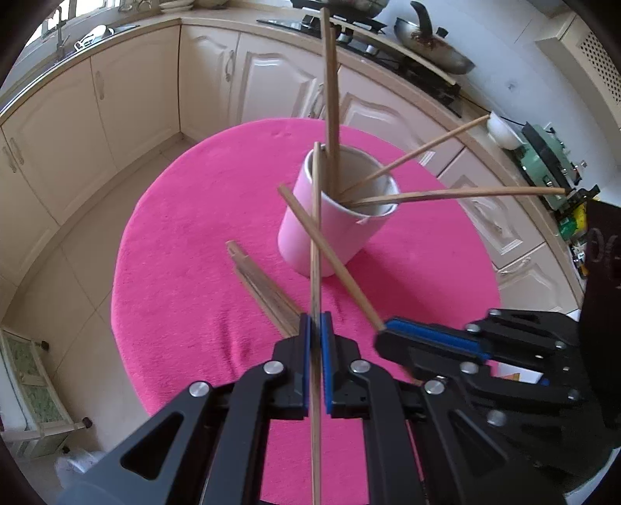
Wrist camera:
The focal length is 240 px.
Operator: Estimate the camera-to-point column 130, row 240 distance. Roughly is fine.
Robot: 19 cm.
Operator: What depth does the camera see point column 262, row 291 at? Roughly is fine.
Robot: 21 cm.
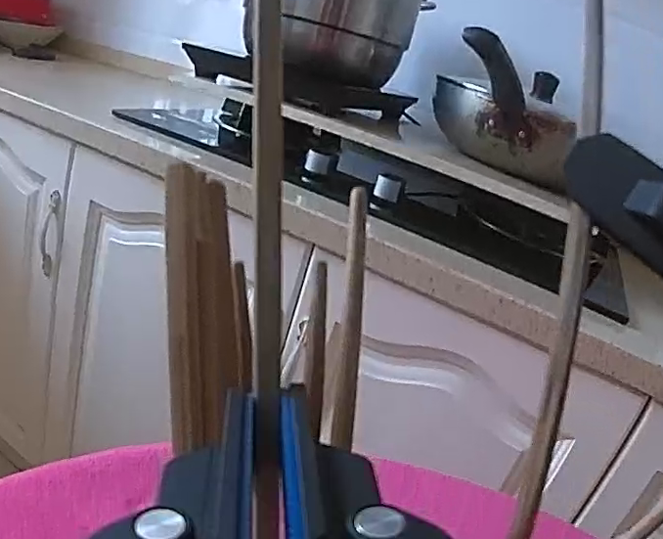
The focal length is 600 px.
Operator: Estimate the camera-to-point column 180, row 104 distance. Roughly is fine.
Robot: 103 cm.
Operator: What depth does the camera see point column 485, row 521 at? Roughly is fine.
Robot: 38 cm.
